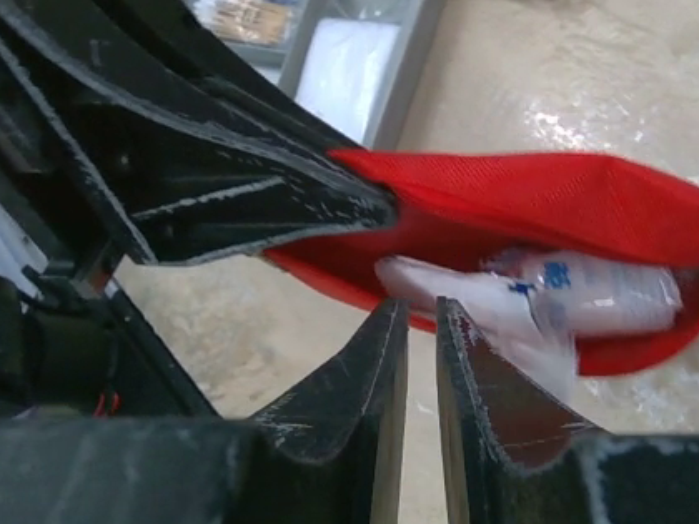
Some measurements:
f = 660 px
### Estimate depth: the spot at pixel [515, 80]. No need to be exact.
37 cm

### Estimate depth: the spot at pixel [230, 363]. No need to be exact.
45 cm

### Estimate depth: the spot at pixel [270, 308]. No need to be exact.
44 cm

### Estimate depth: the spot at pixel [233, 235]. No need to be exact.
22 cm

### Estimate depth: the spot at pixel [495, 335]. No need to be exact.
20 cm

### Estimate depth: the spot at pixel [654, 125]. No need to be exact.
32 cm

